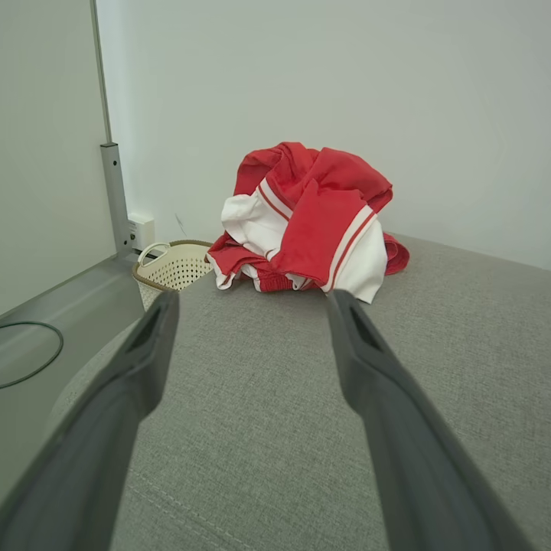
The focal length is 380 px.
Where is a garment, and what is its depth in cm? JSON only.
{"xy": [305, 222], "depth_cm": 32.2}
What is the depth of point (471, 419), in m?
0.243
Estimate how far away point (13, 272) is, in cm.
72.4
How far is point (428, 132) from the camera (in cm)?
60.2
